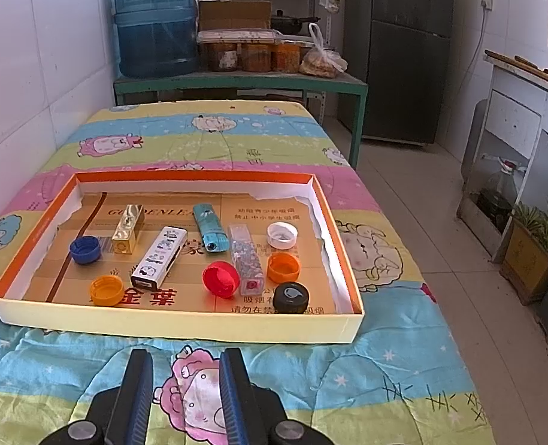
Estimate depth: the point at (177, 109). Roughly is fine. 31 inches.
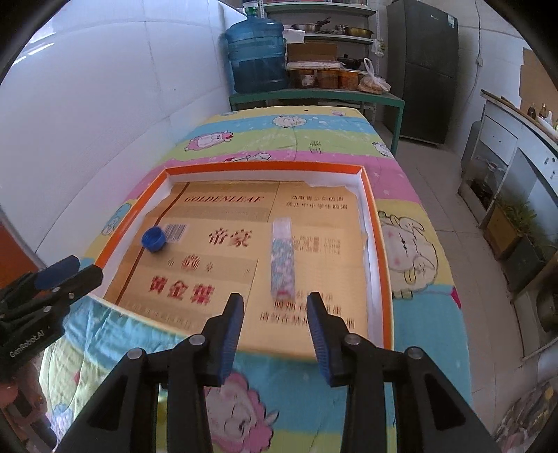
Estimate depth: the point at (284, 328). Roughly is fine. 6 inches.
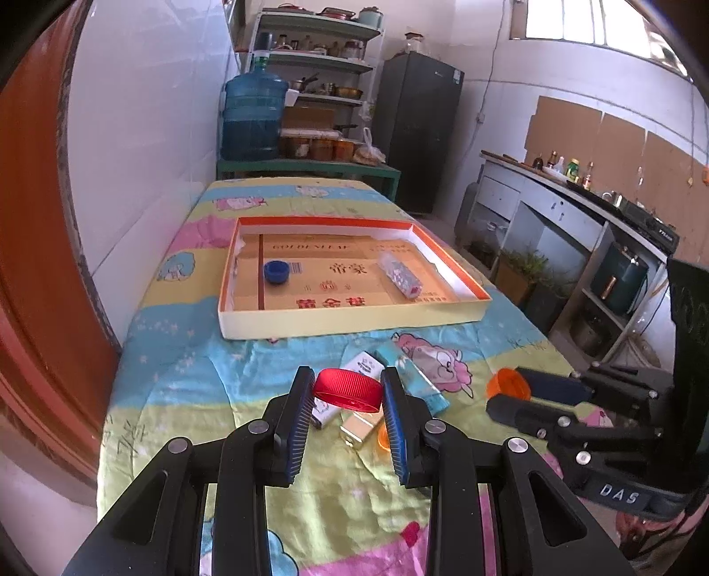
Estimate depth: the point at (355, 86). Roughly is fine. 75 inches.
